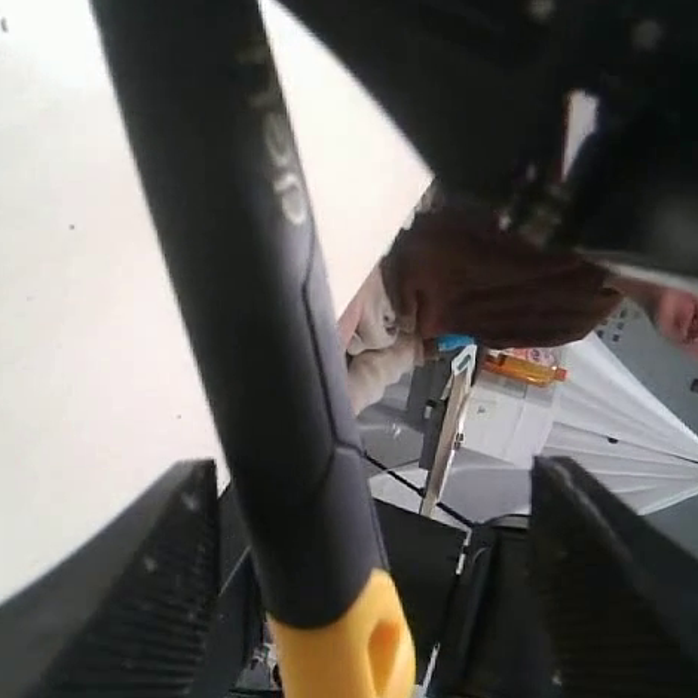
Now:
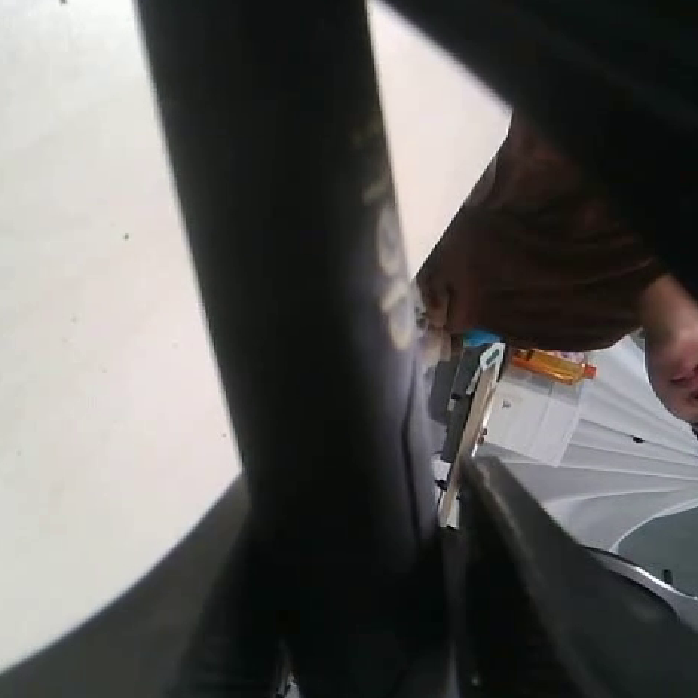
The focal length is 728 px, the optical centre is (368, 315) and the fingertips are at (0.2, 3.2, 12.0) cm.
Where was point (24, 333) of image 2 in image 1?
out of view
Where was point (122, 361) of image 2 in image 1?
[73, 339]
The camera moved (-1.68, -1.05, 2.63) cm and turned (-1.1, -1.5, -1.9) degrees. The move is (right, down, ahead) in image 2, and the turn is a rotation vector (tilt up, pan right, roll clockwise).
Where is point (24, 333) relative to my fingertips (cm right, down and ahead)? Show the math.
Match in image 1: out of view, so can't triangulate
Estimated depth ≈ 13.6 cm
Right of the camera = (x − centre x) × depth ÷ focal length = (24 − 368) × 13.6 ÷ 728 = -6.4 cm
Down from the camera = (y − centre y) × depth ÷ focal length = (333 − 315) × 13.6 ÷ 728 = 0.3 cm
Offset = (right, down, depth) − fingertips = (-6.4, 0.3, 13.6) − (0.2, 3.2, 12.0) = (-6.6, -2.9, 1.6) cm
If I closed now, would that point be between the fingertips? no
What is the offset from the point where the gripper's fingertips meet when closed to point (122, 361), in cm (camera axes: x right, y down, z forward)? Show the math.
Match in image 1: (73, 339)
Lens distortion: small
Without the rotation = (73, 339) rotated by (1.1, 1.5, 1.9) degrees = (95, 315)
Disparity in y = 315 − 361 = -46 px
Pixels from centre = 315 − 315 = 0 px
Depth = (focal length × move down − pixels from centre × move ahead) ÷ disparity = (728 × (-1.05) − 0 × 2.63) ÷ (-46) = (-764.4 − 0) ÷ (-46) = -764.4 ÷ (-46) = 16.6 cm
Right of the camera = (x − centre x) × depth ÷ focal length = (122 − 368) × 16.6 ÷ 728 = -5.6 cm
Down from the camera = (y − centre y) × depth ÷ focal length = (361 − 315) × 16.6 ÷ 728 = 1.0 cm
Offset = (right, down, depth) − fingertips = (-5.6, 1.0, 16.6) − (0.2, 3.2, 12.0) = (-5.8, -2.2, 4.6) cm
If I closed now, would that point be between the fingertips? no
